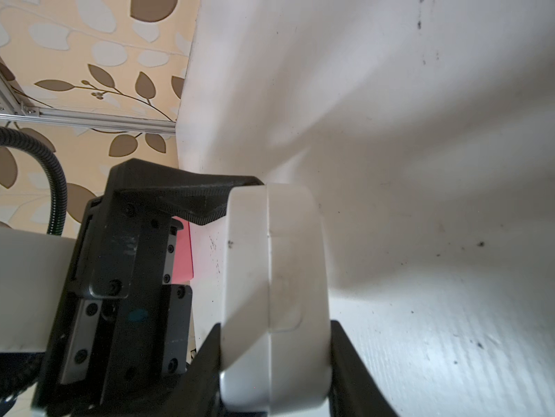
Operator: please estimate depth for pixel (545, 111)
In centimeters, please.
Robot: 7.9
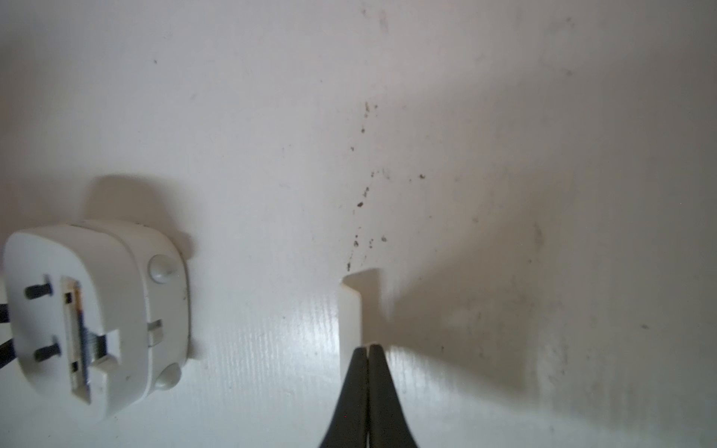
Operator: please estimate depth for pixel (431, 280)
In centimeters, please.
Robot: 9.8
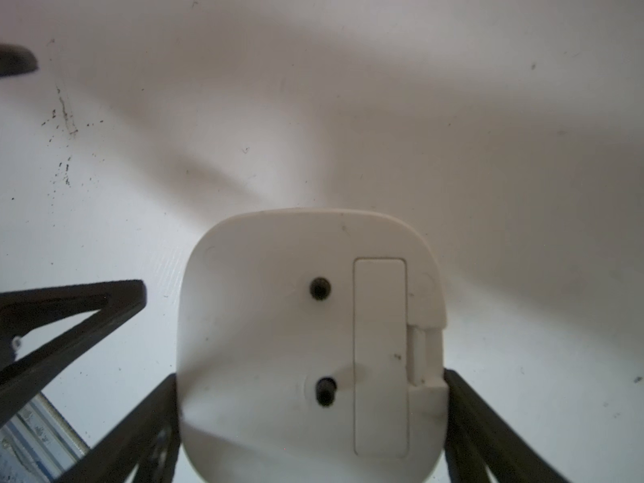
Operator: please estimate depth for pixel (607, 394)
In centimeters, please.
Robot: 14.2
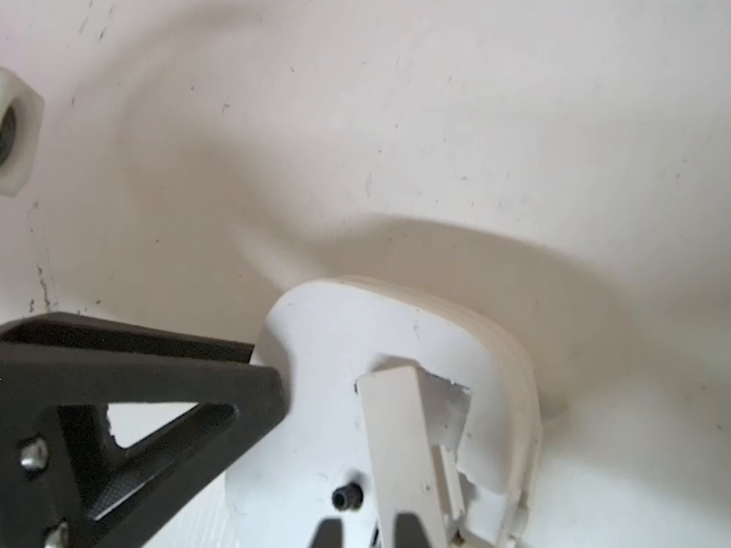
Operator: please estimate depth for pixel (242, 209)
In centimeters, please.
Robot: 21.0
